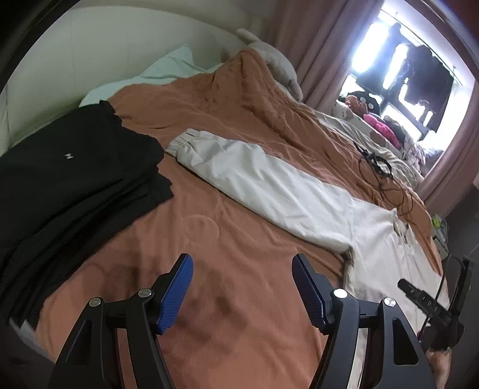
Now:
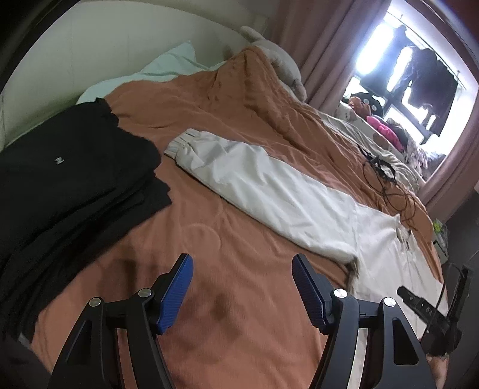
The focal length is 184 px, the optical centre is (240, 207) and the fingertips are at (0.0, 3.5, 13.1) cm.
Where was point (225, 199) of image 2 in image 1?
[224, 193]
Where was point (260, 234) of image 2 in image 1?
[257, 224]
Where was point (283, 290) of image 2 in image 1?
[280, 276]
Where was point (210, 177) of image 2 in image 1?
[209, 173]
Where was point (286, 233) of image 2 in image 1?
[282, 224]
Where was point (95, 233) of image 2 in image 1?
[101, 223]
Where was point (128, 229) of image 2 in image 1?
[133, 220]
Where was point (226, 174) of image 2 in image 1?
[224, 170]
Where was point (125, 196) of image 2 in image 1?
[129, 189]
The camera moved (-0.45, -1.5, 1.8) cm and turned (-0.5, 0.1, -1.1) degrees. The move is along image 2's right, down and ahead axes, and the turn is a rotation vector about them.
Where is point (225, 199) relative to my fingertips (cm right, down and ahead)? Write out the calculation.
Same point in image 1: (224, 193)
Lens distortion: small
Without the rotation = (224, 193) rotated by (0.5, -0.1, 1.1) degrees = (224, 191)
Disparity in y = 191 - 199 = -8 px, too small to triangulate
Estimated depth: about 30.4 cm
Right of the camera: about -2.3 cm
Down from the camera: about -1.3 cm
Offset = (right, down, depth) - fingertips = (-2.3, -1.3, 30.4) - (0.0, 3.5, 13.1) = (-2.3, -4.8, 17.3) cm
Would closing now pinch that exact spot? no
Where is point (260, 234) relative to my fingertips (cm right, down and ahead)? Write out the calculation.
Same point in image 1: (257, 224)
Lens distortion: too large to triangulate
Estimated depth: about 28.0 cm
Right of the camera: about 3.2 cm
Down from the camera: about 4.1 cm
Offset = (right, down, depth) - fingertips = (3.2, 4.1, 28.0) - (0.0, 3.5, 13.1) = (3.2, 0.6, 14.9) cm
Would closing now pinch that exact spot? no
